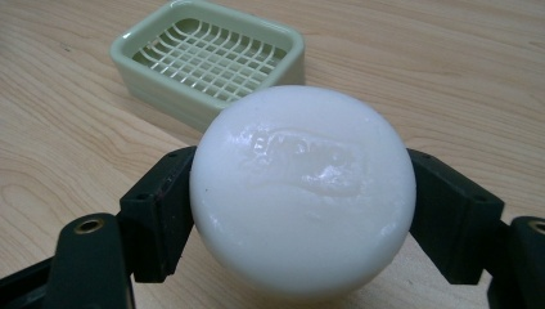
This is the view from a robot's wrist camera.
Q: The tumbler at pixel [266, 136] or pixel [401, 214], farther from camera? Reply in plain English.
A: I don't see any tumbler in this image.
Q: Work out how far pixel [338, 247] is from pixel [402, 225]. Reply in plain English.
A: ~0.7 inches
